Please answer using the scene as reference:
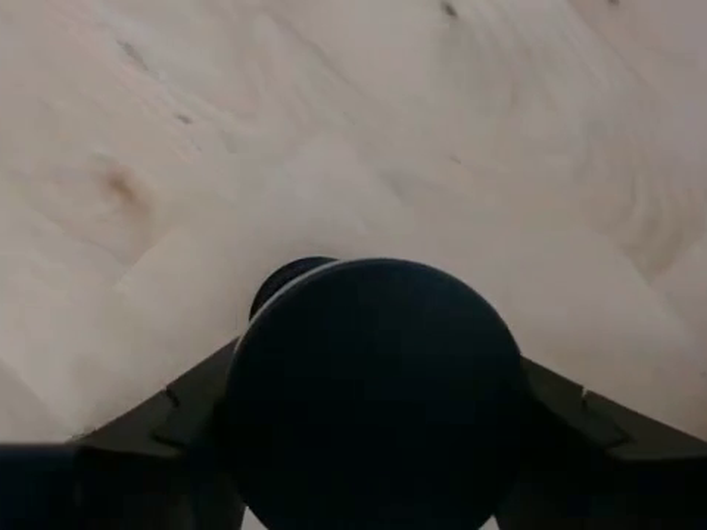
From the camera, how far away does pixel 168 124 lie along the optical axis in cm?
16.5

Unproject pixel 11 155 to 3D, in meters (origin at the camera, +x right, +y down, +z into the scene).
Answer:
(-0.119, -0.038, 0.157)

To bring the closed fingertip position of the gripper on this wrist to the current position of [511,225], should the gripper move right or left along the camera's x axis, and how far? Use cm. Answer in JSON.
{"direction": "right", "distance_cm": 5.8}

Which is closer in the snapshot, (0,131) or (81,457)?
(81,457)

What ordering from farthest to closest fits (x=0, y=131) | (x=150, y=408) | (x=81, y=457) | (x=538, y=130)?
(x=538, y=130) > (x=0, y=131) > (x=150, y=408) > (x=81, y=457)

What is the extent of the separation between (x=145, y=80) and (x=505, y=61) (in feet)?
0.431

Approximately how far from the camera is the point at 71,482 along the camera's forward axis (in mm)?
34

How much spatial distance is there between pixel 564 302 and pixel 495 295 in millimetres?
27

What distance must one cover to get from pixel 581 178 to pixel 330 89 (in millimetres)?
100

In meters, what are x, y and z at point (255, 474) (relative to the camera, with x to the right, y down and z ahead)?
(-0.014, 0.031, 0.069)

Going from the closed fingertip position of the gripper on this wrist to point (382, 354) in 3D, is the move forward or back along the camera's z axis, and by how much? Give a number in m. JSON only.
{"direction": "back", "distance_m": 0.037}

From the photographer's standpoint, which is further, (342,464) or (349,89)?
(349,89)

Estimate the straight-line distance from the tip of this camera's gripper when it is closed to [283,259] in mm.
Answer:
71

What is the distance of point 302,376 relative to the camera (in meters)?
0.071

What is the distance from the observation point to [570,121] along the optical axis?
18.9cm

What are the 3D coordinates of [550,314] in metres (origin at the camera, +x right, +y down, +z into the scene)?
(0.073, 0.019, 0.188)

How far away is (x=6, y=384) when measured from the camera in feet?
0.514

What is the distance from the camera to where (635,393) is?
0.193m

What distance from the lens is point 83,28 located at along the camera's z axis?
0.525 ft

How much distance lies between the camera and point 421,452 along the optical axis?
73 millimetres

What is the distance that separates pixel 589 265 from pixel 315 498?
15.6 cm

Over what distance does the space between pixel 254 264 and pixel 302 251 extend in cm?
1.8

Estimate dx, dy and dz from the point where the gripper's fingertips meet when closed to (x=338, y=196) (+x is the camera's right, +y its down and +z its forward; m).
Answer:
(-0.007, -0.044, 0.065)

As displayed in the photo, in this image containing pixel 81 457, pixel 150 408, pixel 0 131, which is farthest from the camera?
pixel 0 131

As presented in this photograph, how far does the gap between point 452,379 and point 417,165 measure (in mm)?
118

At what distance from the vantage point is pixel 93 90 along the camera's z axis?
0.528 feet

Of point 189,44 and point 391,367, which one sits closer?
point 391,367
